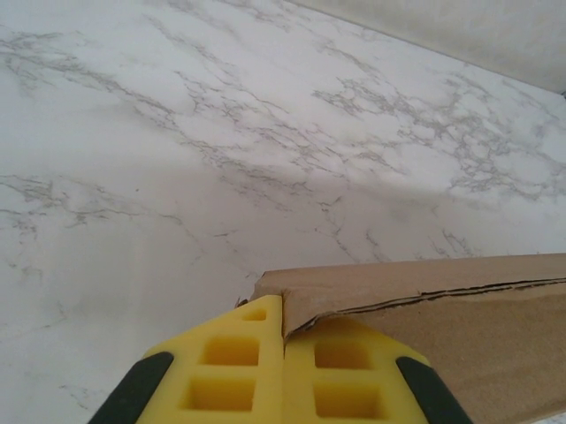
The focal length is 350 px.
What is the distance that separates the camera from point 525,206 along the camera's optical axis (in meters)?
0.456

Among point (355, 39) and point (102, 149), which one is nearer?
point (102, 149)

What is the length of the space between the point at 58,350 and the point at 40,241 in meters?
0.075

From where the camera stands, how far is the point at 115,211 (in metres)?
0.263

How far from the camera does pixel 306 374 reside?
0.059m

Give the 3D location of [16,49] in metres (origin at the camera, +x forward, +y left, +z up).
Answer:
(0.296, 0.229, 0.139)

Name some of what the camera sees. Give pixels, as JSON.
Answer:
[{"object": "paper box", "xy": [442, 327]}]

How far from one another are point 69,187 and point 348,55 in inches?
14.90

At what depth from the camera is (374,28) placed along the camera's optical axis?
54.8 centimetres

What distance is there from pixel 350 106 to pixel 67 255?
334 millimetres

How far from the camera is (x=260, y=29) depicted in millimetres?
425

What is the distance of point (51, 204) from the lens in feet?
0.817

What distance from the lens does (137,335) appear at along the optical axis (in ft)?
0.758

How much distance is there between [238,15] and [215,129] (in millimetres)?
187

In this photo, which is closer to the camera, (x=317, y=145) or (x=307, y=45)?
(x=317, y=145)

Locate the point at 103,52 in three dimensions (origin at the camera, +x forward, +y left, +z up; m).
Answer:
(0.326, 0.170, 0.150)

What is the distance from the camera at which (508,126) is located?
534mm

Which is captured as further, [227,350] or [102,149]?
[102,149]
